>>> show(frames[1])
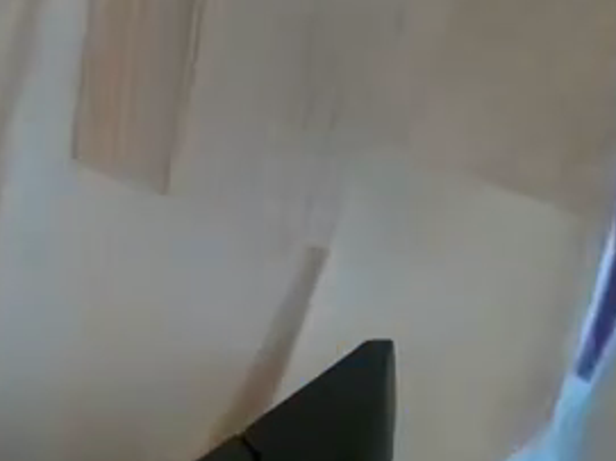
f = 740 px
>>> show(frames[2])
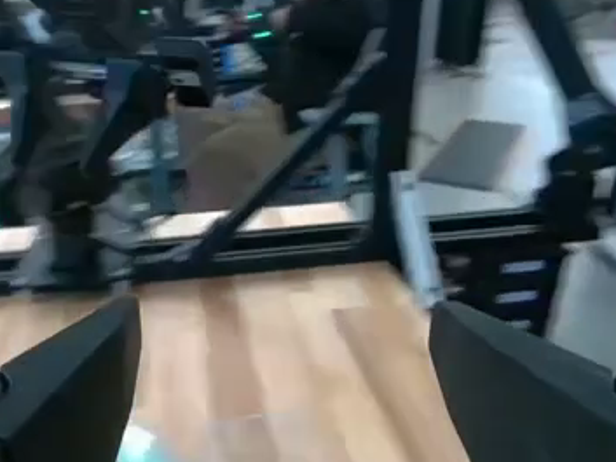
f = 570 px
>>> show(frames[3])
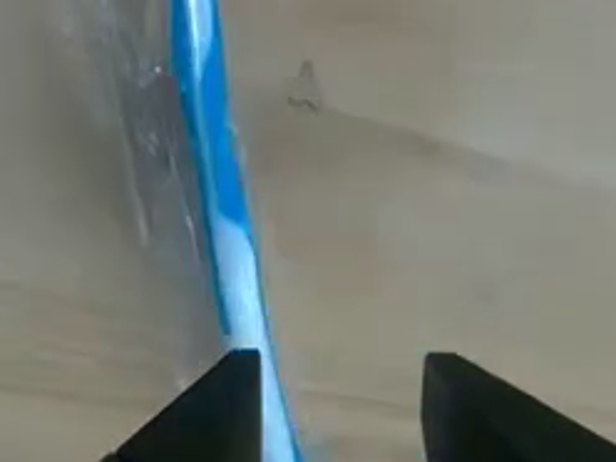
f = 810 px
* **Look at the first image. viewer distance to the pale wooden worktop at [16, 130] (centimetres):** 12
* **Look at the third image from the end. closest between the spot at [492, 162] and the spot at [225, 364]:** spot at [492, 162]
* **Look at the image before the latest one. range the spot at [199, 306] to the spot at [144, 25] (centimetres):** 30
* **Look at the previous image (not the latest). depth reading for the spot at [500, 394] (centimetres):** 9
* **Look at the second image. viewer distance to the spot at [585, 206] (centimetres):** 72
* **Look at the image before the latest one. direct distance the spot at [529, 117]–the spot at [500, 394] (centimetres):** 457
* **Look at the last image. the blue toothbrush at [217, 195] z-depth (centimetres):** 14
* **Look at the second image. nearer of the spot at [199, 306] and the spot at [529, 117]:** spot at [199, 306]
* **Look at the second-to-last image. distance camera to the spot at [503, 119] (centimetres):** 433
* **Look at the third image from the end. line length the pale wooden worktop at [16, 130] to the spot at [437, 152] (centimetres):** 6
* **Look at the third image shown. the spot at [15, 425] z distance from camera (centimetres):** 15
